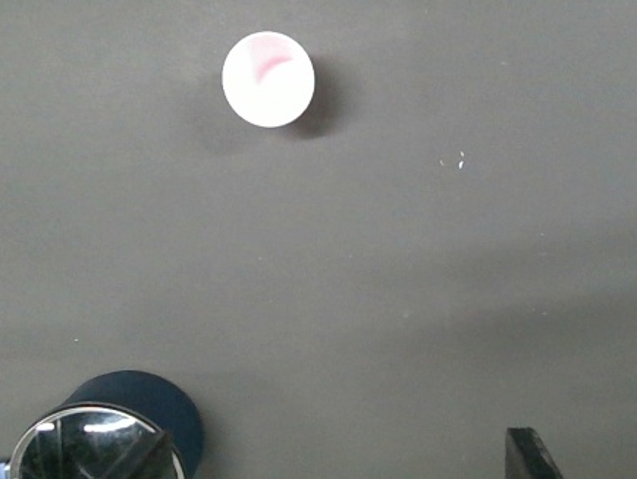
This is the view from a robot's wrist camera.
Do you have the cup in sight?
Yes
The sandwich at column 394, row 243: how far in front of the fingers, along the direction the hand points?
No sandwich visible
